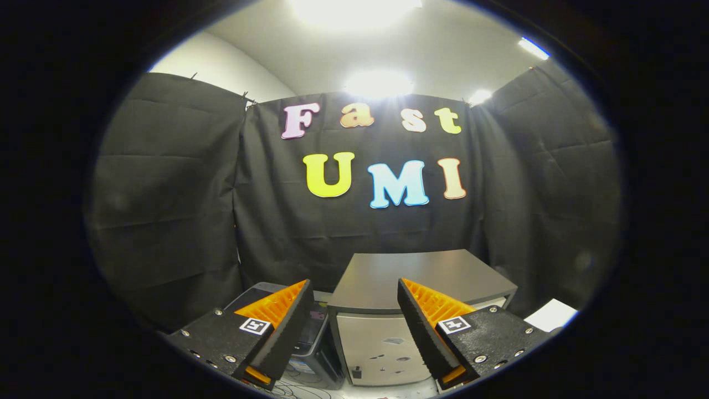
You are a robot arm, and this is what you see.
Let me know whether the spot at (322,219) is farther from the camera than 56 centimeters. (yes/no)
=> Yes
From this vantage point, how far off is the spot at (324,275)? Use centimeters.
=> 103.6 centimeters
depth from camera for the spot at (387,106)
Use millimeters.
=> 1117 millimeters
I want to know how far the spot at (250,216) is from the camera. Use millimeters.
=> 983 millimeters
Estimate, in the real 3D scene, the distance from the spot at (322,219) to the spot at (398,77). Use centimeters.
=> 249.3 centimeters
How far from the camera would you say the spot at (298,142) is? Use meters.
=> 1.117 meters
